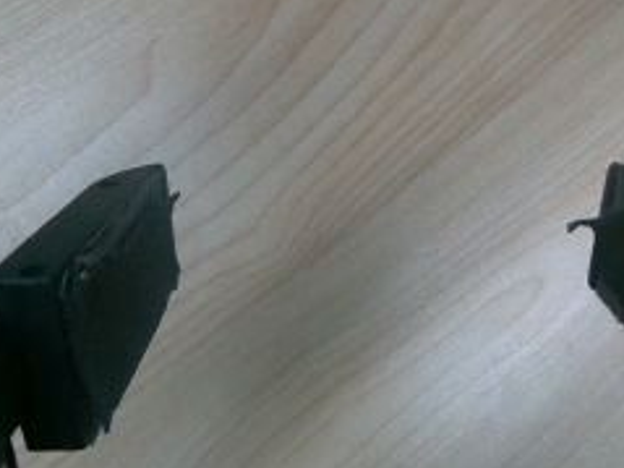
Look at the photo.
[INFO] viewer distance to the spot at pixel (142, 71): 17.6 centimetres
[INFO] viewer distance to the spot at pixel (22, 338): 7.3 centimetres
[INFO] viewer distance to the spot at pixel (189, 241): 16.8 centimetres
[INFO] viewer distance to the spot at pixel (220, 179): 17.2 centimetres
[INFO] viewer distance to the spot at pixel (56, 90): 17.3 centimetres
